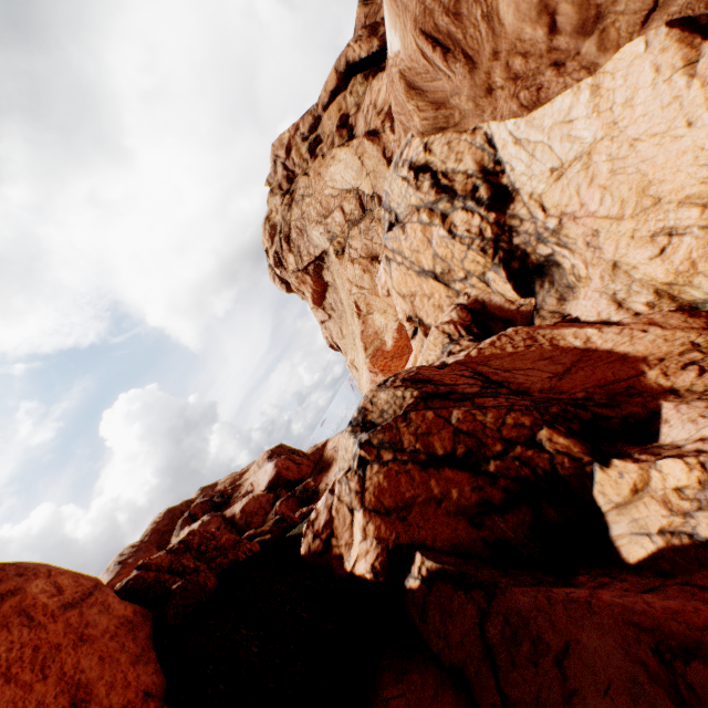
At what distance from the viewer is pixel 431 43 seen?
472 inches

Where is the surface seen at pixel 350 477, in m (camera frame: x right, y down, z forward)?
(-0.09, 2.96, 8.51)

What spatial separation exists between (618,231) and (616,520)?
7.70 metres

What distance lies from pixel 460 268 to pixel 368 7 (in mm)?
36112

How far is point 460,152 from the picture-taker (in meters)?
14.1

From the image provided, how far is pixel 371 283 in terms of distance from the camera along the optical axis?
27.2 m

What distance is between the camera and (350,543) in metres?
7.83

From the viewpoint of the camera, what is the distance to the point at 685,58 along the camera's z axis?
26.9 feet

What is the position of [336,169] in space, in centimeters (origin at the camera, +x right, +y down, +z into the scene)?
(-140, -1500, 2883)

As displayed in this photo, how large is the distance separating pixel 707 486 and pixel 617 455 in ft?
4.87

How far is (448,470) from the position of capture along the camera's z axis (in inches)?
300

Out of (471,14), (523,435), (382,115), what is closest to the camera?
(523,435)

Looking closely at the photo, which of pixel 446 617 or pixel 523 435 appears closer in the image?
pixel 446 617

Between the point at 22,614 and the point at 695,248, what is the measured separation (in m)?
15.6

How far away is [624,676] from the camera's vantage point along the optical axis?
11.5 ft

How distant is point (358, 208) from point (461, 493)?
25.1 metres

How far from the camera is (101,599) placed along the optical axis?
24.6 ft

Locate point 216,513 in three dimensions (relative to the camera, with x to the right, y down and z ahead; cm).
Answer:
(-1791, 2079, 4603)

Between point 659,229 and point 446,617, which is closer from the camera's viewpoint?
point 446,617

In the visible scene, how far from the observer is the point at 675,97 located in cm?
823

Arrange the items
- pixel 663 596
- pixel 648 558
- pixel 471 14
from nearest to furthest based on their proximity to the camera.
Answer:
pixel 663 596 < pixel 648 558 < pixel 471 14

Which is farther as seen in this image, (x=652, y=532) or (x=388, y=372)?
(x=388, y=372)

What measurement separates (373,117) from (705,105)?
24.2 metres
